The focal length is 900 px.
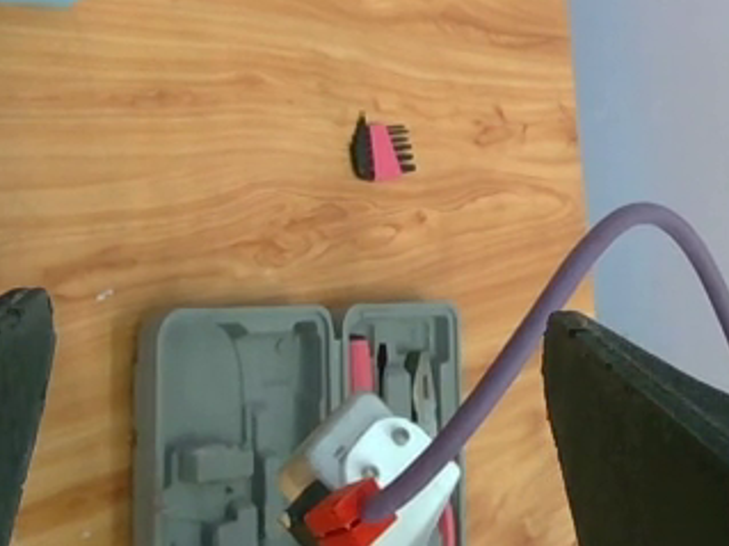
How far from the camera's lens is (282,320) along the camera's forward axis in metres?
0.469

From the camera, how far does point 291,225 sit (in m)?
0.495

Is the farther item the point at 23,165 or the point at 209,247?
the point at 209,247

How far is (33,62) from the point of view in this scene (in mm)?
364

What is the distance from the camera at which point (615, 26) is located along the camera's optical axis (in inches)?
32.80

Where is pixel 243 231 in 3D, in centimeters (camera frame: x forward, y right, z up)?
(46.4, -6.4, 2.2)

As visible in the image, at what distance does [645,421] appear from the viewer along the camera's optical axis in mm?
108

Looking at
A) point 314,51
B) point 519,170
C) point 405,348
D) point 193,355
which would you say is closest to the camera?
point 193,355

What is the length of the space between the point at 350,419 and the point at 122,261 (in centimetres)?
16.0

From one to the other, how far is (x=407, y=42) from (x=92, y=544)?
1.212 ft

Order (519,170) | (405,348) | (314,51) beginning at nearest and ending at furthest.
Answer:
(314,51)
(405,348)
(519,170)

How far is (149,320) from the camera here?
409 mm

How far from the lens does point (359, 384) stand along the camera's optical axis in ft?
1.682

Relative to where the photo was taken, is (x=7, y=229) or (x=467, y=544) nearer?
(x=7, y=229)

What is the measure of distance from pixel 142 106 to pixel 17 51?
6.9 centimetres

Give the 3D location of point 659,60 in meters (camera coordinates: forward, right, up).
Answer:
(0.816, 0.266, 0.193)

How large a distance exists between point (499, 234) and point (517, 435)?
15.3cm

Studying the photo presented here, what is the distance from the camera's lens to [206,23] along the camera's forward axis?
1.459ft

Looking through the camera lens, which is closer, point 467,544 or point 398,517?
point 398,517

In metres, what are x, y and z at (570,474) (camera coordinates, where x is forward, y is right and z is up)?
(0.137, 0.030, -0.030)

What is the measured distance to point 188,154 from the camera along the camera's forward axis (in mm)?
434

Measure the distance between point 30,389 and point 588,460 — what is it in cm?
8.4

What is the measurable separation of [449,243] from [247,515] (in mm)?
258
